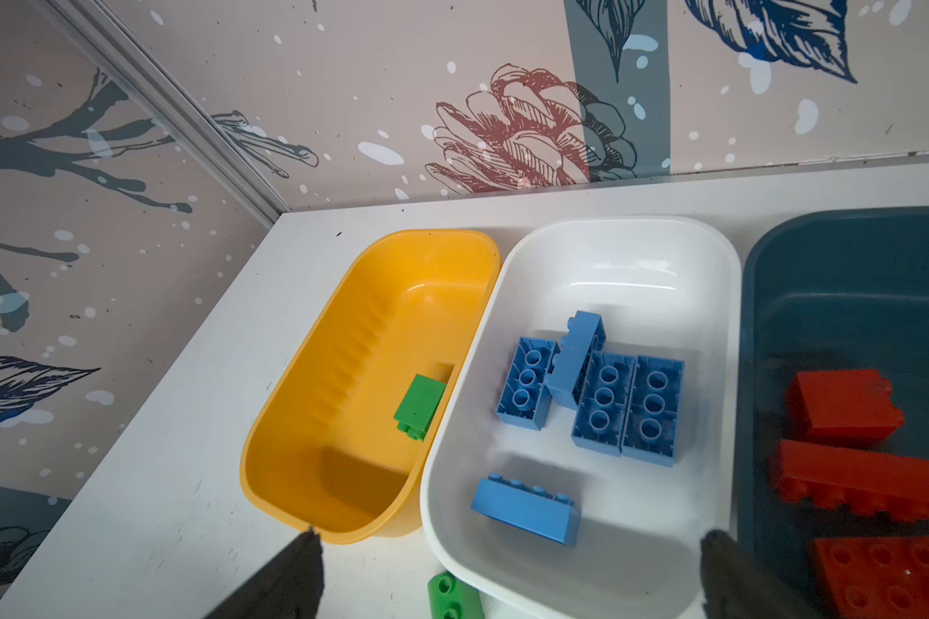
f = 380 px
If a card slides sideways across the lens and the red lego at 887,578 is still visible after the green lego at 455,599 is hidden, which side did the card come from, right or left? left
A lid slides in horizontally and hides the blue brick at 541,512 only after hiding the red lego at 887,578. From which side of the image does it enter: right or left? right
